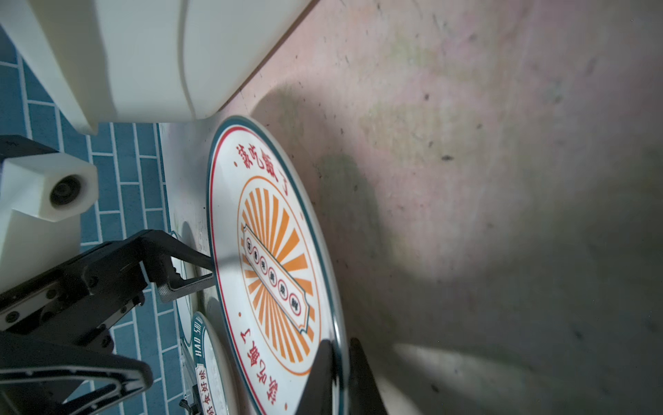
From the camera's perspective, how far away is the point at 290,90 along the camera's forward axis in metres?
0.119

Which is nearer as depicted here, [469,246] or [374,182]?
[469,246]

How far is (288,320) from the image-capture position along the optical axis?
0.146m

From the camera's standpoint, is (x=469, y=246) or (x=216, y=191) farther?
(x=216, y=191)

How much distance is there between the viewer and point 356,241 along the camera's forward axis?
96mm

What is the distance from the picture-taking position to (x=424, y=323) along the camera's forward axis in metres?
0.077

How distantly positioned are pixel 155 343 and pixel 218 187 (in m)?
0.618

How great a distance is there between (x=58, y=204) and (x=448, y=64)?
0.723ft

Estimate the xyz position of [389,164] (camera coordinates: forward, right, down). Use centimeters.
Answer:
(8.0, 1.9, -1.6)

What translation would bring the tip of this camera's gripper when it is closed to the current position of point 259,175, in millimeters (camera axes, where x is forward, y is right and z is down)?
(45, -45, -72)

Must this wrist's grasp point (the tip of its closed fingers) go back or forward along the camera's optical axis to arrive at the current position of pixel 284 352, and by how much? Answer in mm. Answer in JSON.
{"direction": "forward", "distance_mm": 60}

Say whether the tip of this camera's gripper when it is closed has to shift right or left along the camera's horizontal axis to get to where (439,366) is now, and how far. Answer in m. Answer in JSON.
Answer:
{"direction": "right", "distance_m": 0.033}

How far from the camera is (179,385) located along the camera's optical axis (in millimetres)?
611

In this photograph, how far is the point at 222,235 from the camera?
7.85 inches

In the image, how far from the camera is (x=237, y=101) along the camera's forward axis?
7.06 inches

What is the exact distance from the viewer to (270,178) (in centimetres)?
13.1

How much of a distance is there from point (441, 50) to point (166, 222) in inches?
27.98

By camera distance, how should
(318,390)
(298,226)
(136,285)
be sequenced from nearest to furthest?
(318,390), (298,226), (136,285)

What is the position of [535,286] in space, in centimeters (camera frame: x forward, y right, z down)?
(5.4, 4.7, 1.6)

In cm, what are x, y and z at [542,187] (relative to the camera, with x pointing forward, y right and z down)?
(5.2, 4.7, -0.5)

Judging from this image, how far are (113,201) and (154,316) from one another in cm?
27.4

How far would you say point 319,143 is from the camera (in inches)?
4.20

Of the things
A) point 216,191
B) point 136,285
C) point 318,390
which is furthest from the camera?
point 136,285

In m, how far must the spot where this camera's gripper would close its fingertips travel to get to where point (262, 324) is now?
0.100

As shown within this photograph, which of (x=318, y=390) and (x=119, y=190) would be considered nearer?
(x=318, y=390)

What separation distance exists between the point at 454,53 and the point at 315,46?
0.063m

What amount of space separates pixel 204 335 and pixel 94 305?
0.536 feet
